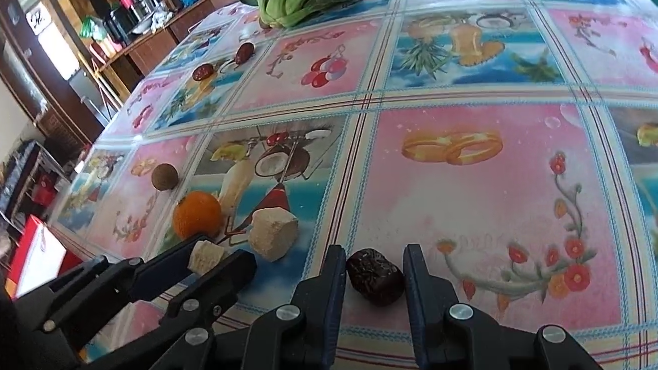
What's the real length of the dark wrinkled date near column 376, row 277, longest dimension? Answer in cm. The longest measurement of the dark wrinkled date near column 376, row 277 is around 2.6 centimeters.
Edge to edge, how wide is the dark wrinkled date near column 376, row 277? Answer in cm. The true width of the dark wrinkled date near column 376, row 277 is 1.8 centimeters.
Which of the orange near column 198, row 214 and the dark wrinkled date near column 376, row 277 is at the front, depth-wise? Out of the orange near column 198, row 214 and the dark wrinkled date near column 376, row 277, closest to the camera is the dark wrinkled date.
What depth would a depth sensor at the camera report for the brown round fruit near column 165, row 178? Answer in cm. The brown round fruit near column 165, row 178 sits 20.0 centimeters from the camera.
